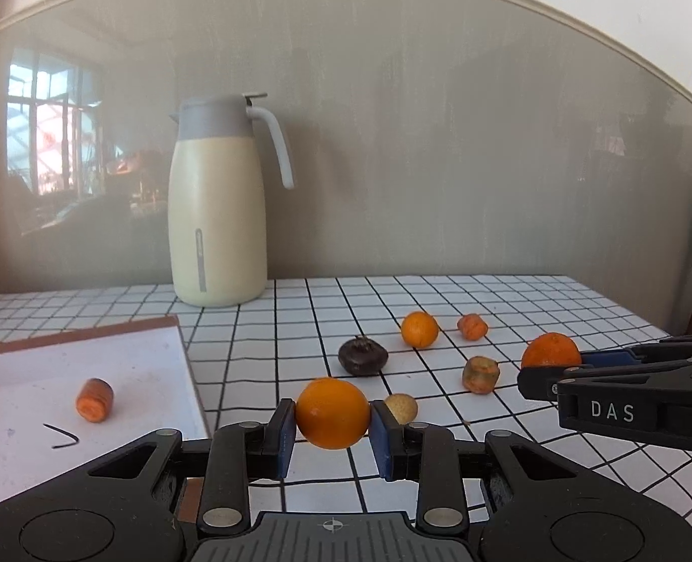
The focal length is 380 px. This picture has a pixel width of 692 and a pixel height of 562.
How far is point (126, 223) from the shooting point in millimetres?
544

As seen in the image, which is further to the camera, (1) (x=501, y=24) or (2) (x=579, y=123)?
(2) (x=579, y=123)

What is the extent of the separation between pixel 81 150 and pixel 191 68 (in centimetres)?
23.0

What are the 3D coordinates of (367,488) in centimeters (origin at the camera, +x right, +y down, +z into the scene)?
(1.4, 12.7, 20.8)

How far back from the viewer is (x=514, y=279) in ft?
2.083

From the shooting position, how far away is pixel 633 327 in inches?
17.85

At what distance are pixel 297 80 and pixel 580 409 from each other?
0.574 metres

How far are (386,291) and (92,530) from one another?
1.682ft

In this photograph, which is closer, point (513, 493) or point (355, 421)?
point (513, 493)

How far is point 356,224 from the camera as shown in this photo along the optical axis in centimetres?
61.3

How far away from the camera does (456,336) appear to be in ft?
1.369

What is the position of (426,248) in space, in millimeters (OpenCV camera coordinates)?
(140, -59, 646)

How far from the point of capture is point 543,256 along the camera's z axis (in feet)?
2.274

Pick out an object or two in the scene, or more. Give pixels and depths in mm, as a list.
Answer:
- cream thermos jug [218,202]: 431 mm
- brown tray [142,325]: 317 mm

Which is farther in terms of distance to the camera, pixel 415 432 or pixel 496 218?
pixel 496 218

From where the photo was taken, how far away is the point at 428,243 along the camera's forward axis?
64.4 centimetres

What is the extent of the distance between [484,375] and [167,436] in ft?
0.911

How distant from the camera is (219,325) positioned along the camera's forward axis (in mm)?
421
